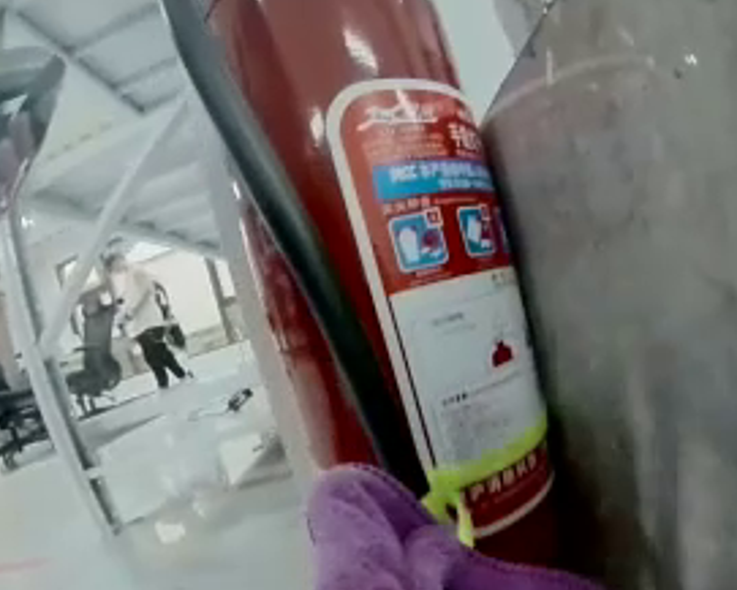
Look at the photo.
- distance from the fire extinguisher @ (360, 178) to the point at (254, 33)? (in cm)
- Somewhere around 8.2 centimetres.
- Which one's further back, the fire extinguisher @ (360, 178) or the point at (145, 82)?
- It's the point at (145, 82).
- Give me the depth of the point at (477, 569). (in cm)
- It's about 8.7 centimetres away.
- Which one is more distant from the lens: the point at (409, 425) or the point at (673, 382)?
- I think the point at (409, 425).
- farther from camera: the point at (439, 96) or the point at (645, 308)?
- That would be the point at (439, 96).
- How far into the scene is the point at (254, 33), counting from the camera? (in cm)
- It's 16.3 centimetres away.
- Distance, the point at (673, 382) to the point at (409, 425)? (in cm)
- About 8.9 centimetres, straight-line.
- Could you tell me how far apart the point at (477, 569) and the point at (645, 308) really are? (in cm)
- 8.9 centimetres or so.
